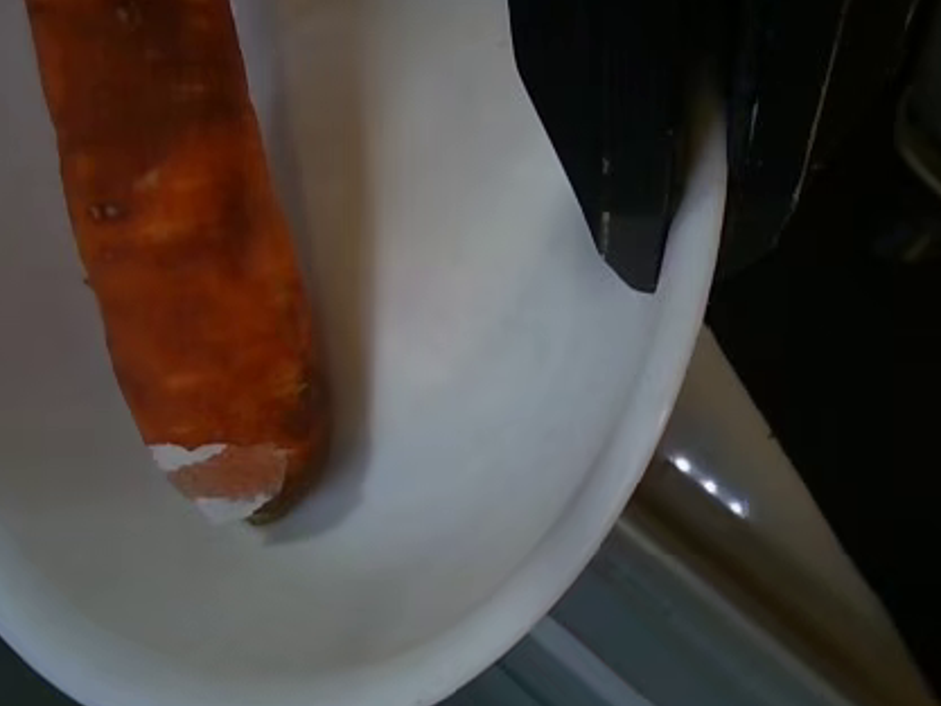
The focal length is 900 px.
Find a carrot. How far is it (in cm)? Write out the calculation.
Location: (163, 172)
Edge pixels: (64, 191), (261, 141)
Span in the image = sqrt((261 - 64)**2 + (191 - 141)**2) = 203 px
Actual span ~ 2.9 cm
Depth = focal length * actual span / span in the image = 900 * 2.9 / 203 = 12.9 cm
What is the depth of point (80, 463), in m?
0.151
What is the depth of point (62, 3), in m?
0.124
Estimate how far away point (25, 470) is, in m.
0.148
